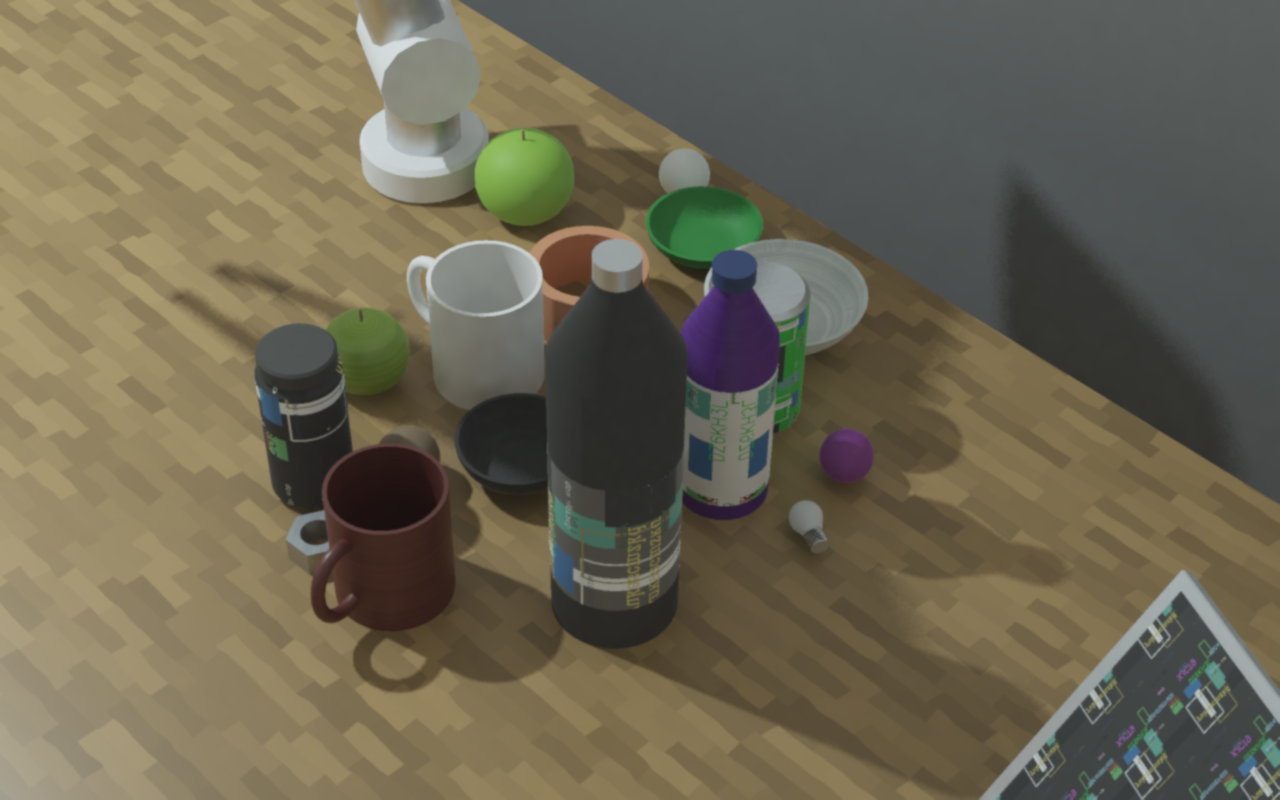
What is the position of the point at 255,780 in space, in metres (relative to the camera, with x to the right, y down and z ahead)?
(-0.246, 0.243, 1.339)

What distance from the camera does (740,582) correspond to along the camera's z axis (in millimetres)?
1464

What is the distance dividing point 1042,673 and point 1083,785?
0.529 ft

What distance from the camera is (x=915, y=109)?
6.264 feet

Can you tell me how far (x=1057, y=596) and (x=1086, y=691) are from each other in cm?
19.7

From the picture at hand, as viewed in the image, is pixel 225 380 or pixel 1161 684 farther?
pixel 225 380

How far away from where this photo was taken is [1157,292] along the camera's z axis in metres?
1.802

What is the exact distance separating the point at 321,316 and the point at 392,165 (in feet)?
0.527

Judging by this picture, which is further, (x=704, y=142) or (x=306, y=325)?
(x=704, y=142)

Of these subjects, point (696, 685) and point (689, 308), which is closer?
point (696, 685)

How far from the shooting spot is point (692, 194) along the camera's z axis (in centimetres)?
174.3

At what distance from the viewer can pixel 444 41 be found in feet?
5.454

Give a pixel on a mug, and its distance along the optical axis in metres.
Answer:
(386,562), 1.379 metres

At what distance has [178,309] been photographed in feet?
5.452

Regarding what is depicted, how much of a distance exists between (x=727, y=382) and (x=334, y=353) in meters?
0.270

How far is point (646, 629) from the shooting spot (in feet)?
4.642

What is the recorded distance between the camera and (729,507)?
149.8 cm

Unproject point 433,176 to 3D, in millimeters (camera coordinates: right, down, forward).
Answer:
(-171, -185, 1738)
